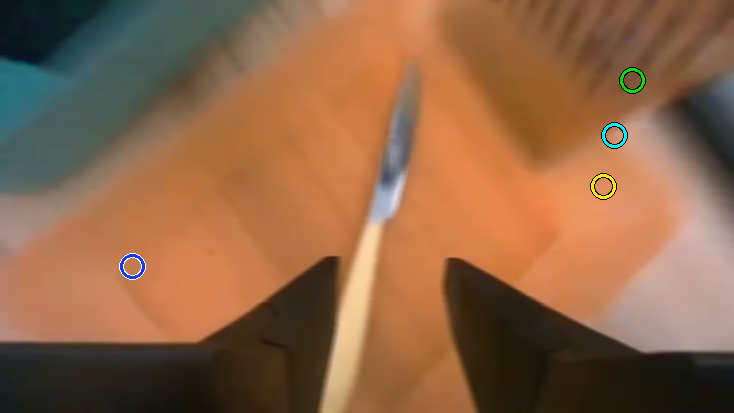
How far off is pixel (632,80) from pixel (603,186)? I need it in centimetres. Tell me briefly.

Roughly 10.4 cm in a straight line.

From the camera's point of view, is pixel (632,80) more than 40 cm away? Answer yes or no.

no

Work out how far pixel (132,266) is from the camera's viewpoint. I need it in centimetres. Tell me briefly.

Looks like 21.2 cm.

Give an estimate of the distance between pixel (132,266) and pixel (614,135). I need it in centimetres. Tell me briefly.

About 32.1 cm apart.

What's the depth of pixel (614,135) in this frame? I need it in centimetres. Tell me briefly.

25.5 cm.

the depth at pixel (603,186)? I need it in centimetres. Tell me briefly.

Somewhere near 25.0 cm.

